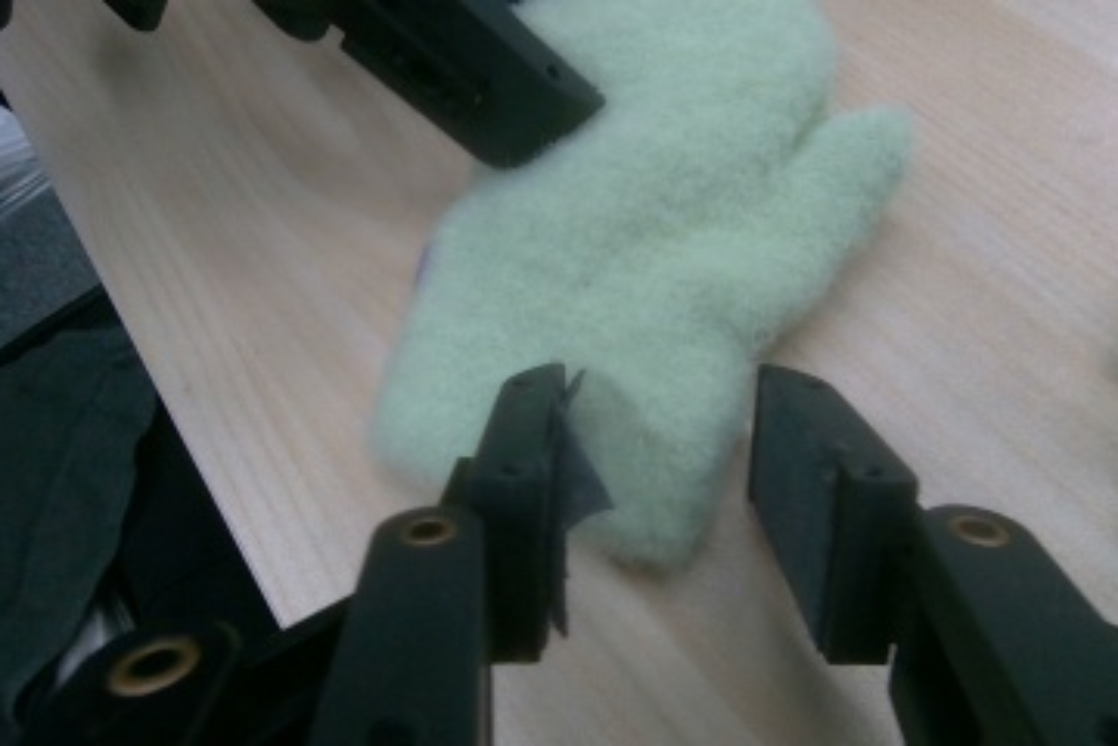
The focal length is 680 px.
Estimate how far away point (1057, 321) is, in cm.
11.7
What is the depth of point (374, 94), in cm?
16.3
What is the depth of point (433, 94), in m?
0.114
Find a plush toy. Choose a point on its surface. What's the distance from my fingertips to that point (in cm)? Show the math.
Where the fingertips would meet: pixel (651, 412), depth ≈ 11.2 cm
Plush toy: pixel (635, 256), depth ≈ 9.6 cm
Forward = object depth - fingertip depth = 9.6 - 11.2 = -1.6 cm
Right of the fingertips ≈ -0.4 cm
Down from the fingertips ≈ -2.3 cm
Distance = sqrt(forward^2 + right^2 + down^2) = sqrt((-1.6)^2 + (-0.4)^2 + (-2.3)^2) = 2.8 cm
